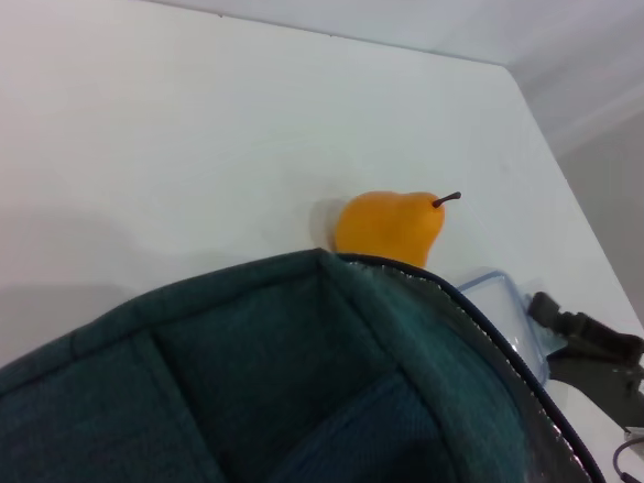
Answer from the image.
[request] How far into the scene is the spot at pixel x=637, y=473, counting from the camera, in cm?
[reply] The camera is 67.7 cm from the spot at pixel x=637, y=473.
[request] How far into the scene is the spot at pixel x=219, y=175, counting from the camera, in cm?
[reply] The camera is 43.5 cm from the spot at pixel x=219, y=175.
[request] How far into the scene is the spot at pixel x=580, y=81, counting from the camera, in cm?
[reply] The camera is 106.4 cm from the spot at pixel x=580, y=81.
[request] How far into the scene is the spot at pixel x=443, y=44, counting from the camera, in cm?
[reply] The camera is 73.2 cm from the spot at pixel x=443, y=44.
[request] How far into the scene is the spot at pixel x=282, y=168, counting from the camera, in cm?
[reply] The camera is 48.2 cm from the spot at pixel x=282, y=168.
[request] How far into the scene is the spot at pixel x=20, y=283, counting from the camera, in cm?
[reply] The camera is 31.3 cm from the spot at pixel x=20, y=283.
